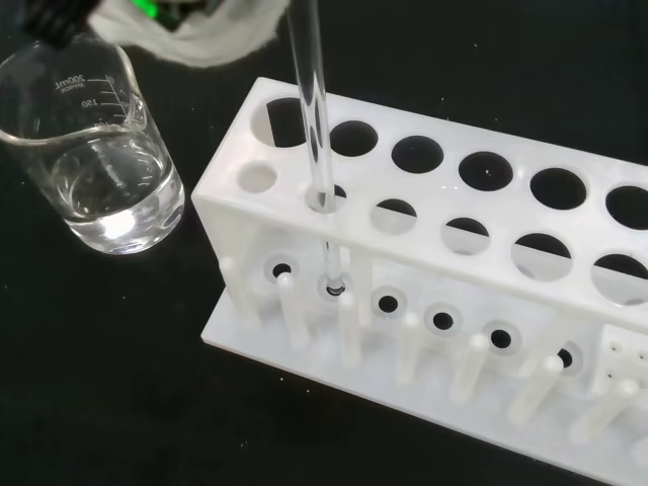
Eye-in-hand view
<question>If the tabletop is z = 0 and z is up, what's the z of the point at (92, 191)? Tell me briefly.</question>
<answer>It's 5.6 cm up.</answer>
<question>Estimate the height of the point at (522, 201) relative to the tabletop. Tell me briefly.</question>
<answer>Its height is 9.0 cm.</answer>
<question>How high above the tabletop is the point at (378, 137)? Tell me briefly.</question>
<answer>Its height is 8.9 cm.</answer>
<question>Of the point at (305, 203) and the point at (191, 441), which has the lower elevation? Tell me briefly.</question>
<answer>The point at (191, 441) is lower.</answer>
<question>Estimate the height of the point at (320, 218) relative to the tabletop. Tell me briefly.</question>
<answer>Its height is 8.9 cm.</answer>
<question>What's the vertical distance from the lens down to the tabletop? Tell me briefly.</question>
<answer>It's 29.3 cm up.</answer>
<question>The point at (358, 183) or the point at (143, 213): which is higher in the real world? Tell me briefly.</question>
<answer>It's the point at (358, 183).</answer>
